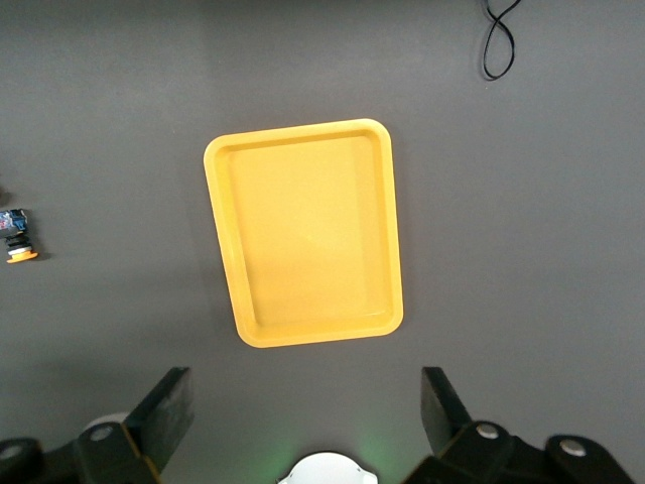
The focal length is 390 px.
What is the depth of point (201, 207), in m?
0.599
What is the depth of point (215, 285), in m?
0.634
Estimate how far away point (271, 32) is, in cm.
53.3
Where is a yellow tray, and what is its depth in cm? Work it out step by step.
Pixel: (227, 151)
Endpoints: (294, 127), (318, 342)
Apparent span = sqrt((318 - 294)^2 + (342 - 127)^2) = 216 px
True span ≈ 33.3 cm
Distance from the camera = focal length * true span / apparent span = 390 * 33.3 / 216 = 60.1 cm
